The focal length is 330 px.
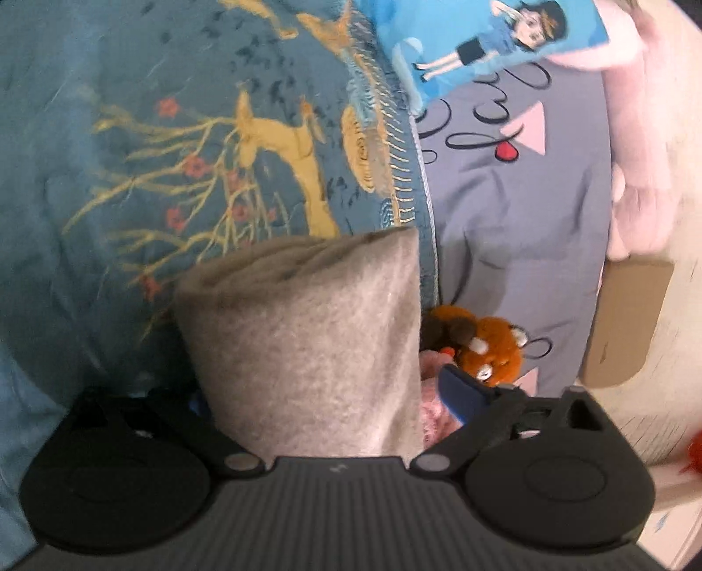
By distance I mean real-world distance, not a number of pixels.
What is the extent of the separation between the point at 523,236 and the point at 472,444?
0.613m

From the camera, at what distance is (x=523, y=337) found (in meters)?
0.503

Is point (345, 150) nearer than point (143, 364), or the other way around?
point (143, 364)

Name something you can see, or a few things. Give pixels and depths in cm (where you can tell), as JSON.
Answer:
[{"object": "folded beige fleece garment", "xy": [306, 333]}, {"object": "grey pillow", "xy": [518, 219], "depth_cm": 55.3}, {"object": "blue cartoon cushion", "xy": [482, 44], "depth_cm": 34.0}, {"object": "bedspread", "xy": [109, 131], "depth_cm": 8.5}]

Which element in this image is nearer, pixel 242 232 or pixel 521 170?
pixel 242 232

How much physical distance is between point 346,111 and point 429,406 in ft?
1.219

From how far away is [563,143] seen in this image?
18.73 inches

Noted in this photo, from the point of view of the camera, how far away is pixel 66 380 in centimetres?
7.2

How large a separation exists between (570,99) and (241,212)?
66.4 cm

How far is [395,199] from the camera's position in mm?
408

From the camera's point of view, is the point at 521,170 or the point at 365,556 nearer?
the point at 365,556

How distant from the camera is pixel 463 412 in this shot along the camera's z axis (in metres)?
0.111

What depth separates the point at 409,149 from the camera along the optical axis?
493mm

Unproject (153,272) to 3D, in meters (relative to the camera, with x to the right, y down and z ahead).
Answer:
(-0.069, -0.005, 0.107)

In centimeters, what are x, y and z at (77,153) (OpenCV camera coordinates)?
(-8.7, -4.4, 7.5)

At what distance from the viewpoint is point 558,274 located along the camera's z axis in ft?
1.898

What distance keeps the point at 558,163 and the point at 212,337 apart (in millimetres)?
663

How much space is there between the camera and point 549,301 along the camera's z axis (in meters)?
0.608
